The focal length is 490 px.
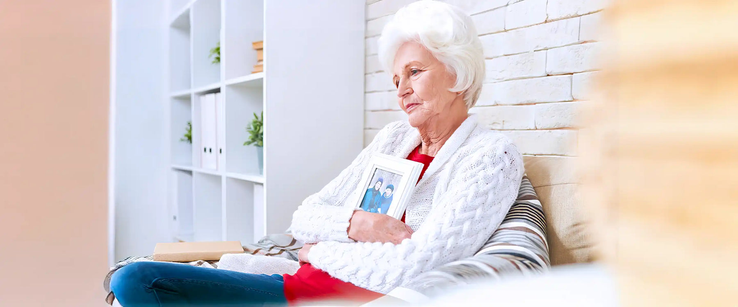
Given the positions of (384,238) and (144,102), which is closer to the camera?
(384,238)

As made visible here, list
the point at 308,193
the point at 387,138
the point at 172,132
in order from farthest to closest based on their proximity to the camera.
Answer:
the point at 172,132, the point at 308,193, the point at 387,138

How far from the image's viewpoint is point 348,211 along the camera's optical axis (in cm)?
86

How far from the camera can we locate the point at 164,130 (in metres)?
2.36

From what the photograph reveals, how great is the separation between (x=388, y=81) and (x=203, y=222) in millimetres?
1075

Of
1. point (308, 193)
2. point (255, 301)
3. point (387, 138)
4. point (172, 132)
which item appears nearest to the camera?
point (255, 301)

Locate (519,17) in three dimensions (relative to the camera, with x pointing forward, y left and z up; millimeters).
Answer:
(1015, -313, 282)

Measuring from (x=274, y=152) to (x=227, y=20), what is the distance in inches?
18.6

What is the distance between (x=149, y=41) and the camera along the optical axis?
2.29 m

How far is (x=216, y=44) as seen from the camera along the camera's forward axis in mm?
1979

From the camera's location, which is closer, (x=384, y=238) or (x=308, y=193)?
(x=384, y=238)

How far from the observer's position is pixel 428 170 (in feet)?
2.81

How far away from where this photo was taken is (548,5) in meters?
0.94

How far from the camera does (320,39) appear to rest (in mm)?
1410

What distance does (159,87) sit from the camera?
7.77 ft

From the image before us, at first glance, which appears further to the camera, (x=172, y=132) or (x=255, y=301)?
(x=172, y=132)

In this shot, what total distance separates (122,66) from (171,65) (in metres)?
0.24

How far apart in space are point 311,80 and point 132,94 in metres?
1.34

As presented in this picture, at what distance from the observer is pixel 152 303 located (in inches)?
29.4

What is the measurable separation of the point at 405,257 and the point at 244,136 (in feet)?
3.54

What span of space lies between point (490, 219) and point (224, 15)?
3.78 feet

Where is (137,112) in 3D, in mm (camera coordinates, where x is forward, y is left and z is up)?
(2348, 1109, 196)

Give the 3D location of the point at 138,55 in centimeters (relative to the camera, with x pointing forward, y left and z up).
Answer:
(229, 108, 46)
